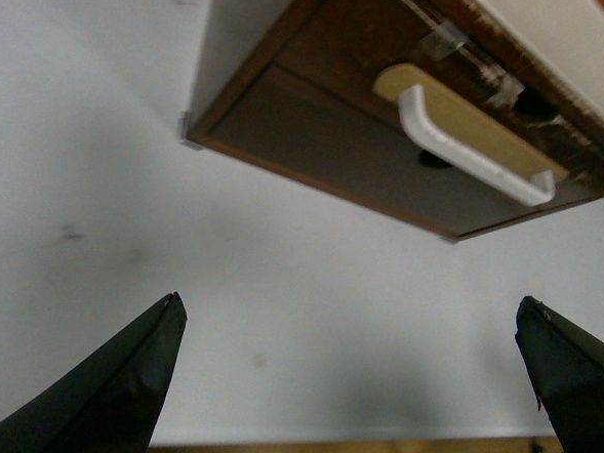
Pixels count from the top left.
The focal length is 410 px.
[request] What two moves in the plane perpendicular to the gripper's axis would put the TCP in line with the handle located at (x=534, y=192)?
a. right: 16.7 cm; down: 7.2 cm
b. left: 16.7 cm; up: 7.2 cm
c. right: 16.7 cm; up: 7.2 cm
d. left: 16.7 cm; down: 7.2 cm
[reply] a. right: 16.7 cm; down: 7.2 cm
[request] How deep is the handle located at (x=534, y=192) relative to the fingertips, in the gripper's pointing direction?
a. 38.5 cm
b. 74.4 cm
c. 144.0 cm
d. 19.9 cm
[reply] d. 19.9 cm
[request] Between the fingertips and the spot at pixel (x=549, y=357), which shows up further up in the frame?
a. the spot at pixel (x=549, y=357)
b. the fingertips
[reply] b. the fingertips
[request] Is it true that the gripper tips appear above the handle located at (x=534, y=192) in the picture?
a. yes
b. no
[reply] b. no
